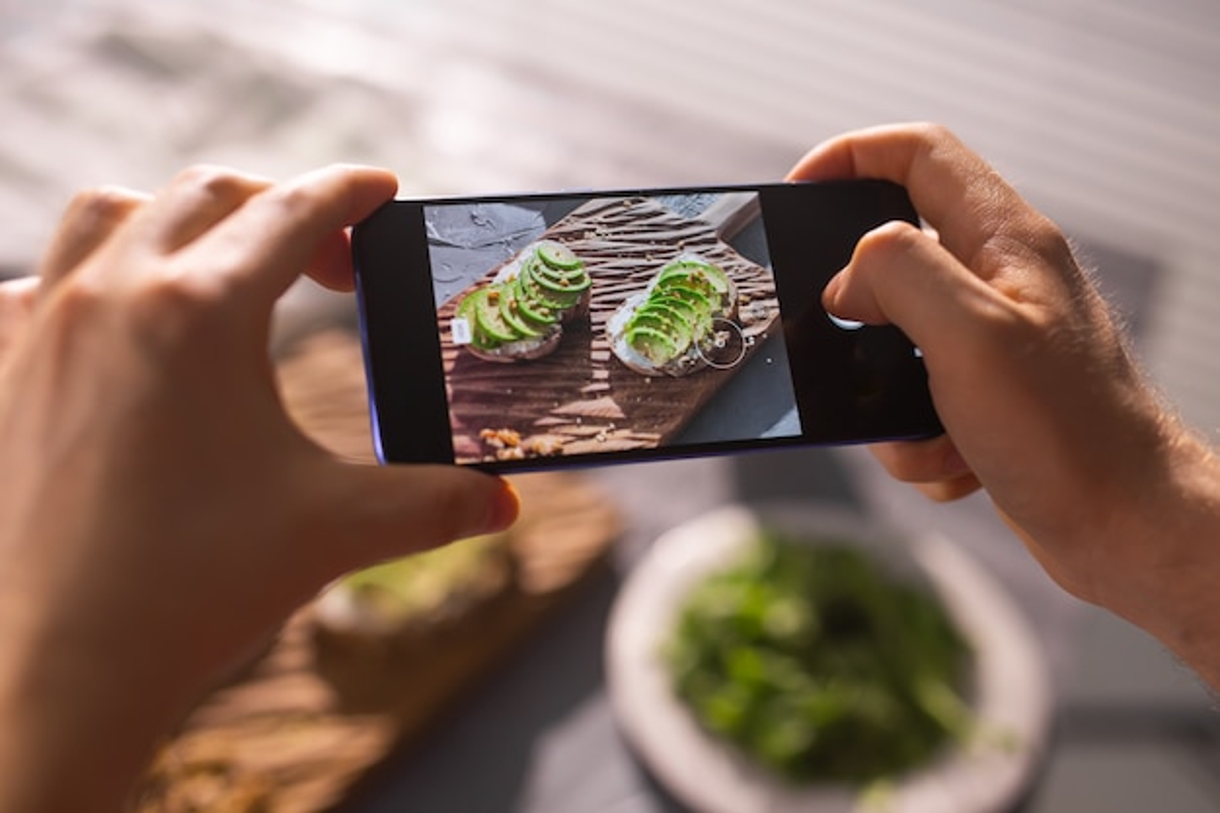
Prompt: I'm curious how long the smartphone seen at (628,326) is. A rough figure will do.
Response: 15 centimeters

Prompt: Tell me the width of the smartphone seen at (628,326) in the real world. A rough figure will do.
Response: 7 centimeters

